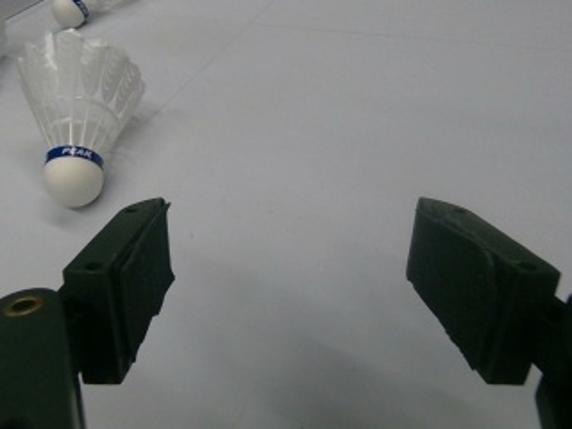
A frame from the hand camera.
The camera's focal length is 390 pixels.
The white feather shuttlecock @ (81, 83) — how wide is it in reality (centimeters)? 4.8 centimeters
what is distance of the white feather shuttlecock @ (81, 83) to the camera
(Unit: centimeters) 18.2 centimeters
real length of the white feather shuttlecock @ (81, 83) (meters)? 0.068 meters
